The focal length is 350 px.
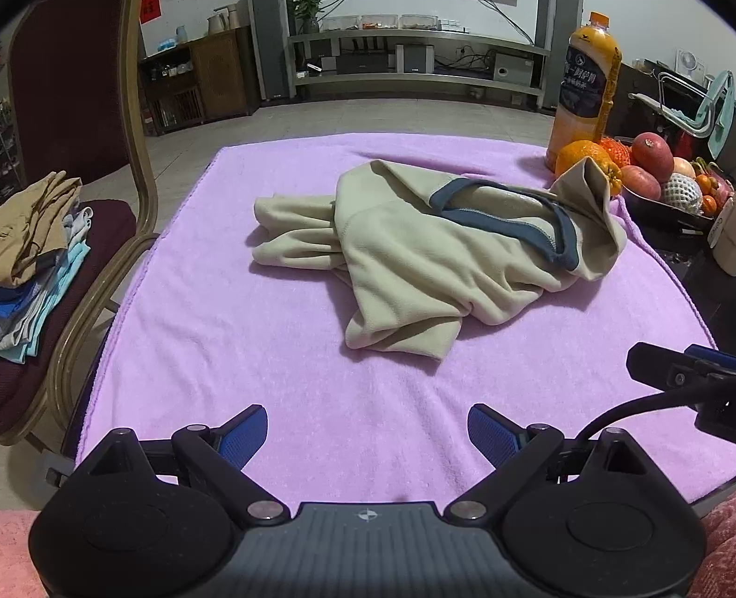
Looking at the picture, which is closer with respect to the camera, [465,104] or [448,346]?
[448,346]

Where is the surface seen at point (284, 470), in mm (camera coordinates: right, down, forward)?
(-58, 116, 212)

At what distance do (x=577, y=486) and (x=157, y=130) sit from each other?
9.479ft

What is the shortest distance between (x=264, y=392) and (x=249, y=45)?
2448 millimetres

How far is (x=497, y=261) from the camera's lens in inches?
11.12

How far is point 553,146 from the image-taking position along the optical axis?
0.485 m

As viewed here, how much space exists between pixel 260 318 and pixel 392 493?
0.620 feet

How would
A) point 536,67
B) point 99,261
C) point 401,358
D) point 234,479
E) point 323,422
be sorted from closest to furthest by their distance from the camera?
point 234,479 < point 323,422 < point 401,358 < point 99,261 < point 536,67

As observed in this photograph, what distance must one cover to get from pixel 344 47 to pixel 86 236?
2.274 m

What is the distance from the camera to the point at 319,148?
55.3 centimetres

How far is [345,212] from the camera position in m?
0.325

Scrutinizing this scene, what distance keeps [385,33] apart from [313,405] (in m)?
2.328

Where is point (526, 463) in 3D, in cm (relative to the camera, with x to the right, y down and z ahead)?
(3.9, 4.0, 7.3)

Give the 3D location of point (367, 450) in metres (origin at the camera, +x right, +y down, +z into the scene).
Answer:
(0.000, 0.103, 0.222)

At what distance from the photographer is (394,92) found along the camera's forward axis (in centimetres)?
210.2

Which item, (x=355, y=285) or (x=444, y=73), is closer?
(x=355, y=285)

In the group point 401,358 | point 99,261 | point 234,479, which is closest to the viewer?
point 234,479

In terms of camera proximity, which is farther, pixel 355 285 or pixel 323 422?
pixel 355 285

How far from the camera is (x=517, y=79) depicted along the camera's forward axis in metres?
1.884

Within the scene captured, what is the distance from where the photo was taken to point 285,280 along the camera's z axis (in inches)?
13.21

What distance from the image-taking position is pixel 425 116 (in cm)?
178.9

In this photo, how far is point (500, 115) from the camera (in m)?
1.892

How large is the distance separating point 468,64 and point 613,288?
2369mm
